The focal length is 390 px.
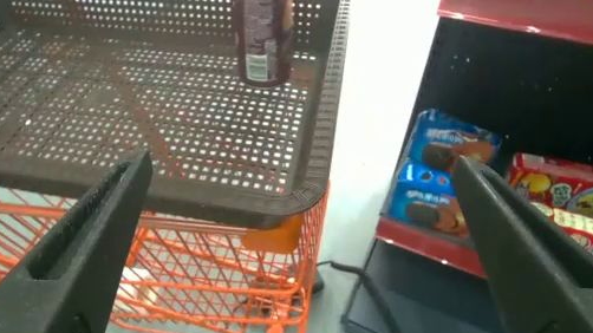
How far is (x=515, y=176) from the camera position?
2.222 ft

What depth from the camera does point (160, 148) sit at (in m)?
0.418

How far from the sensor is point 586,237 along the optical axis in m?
0.576

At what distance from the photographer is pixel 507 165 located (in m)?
0.720

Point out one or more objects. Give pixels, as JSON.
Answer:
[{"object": "cart", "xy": [129, 280]}]
